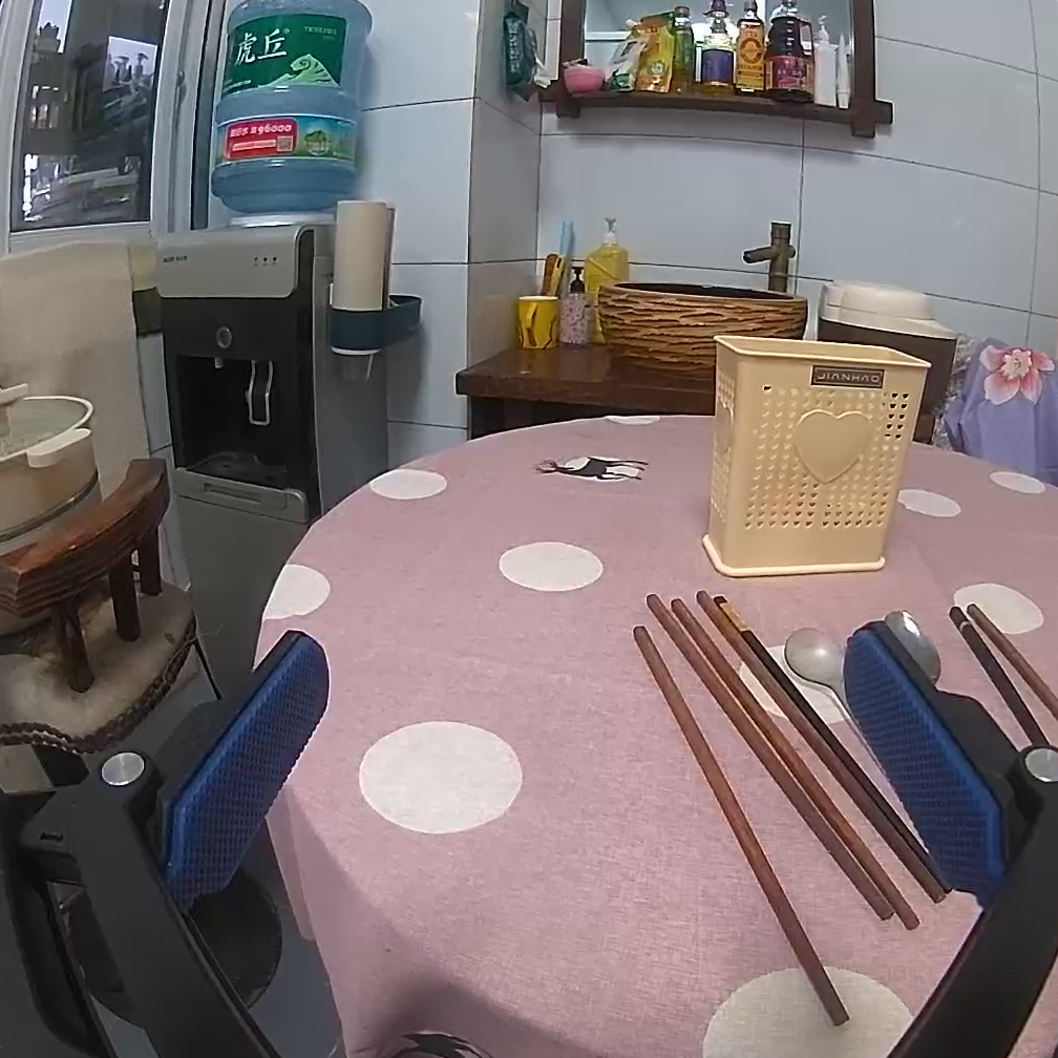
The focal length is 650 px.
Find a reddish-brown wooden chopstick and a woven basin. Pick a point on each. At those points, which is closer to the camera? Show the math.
Reddish-brown wooden chopstick: pixel (644, 641), depth ≈ 35.2 cm
Woven basin: pixel (650, 323), depth ≈ 104.3 cm
Compare the depths: 35.2 < 104.3
Closer: reddish-brown wooden chopstick
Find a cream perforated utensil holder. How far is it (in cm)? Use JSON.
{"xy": [813, 423], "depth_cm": 40.0}
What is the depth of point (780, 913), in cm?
18.0
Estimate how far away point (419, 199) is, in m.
1.070
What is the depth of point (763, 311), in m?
1.005
